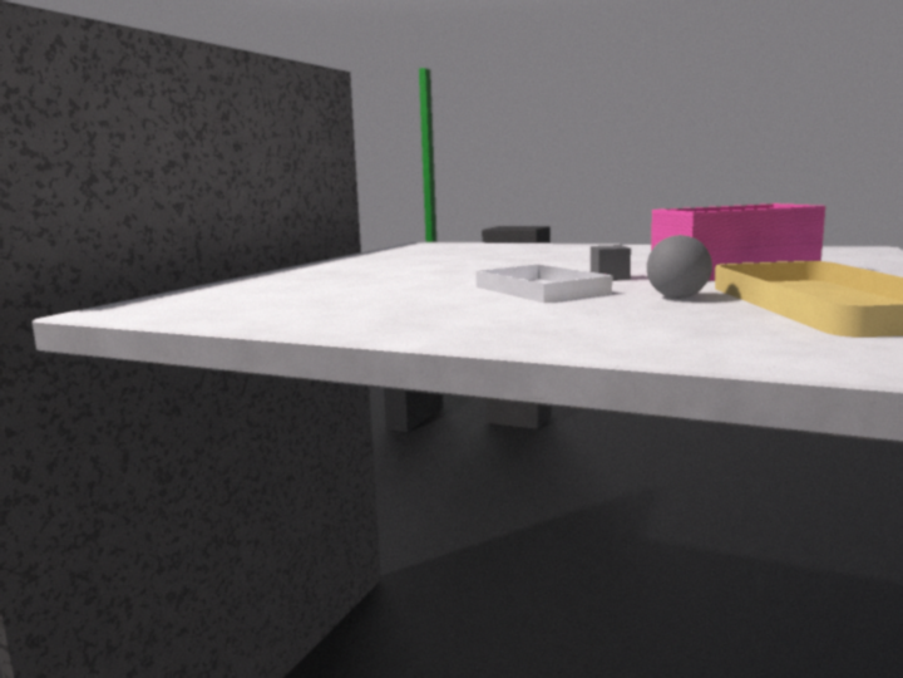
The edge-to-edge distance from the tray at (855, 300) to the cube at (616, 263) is 9.4cm.
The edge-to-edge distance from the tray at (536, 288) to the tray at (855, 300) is 10.1cm.
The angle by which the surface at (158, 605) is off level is 90°.
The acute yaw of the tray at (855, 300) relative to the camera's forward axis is 1°.
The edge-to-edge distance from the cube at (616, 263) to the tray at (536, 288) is 4.1cm.
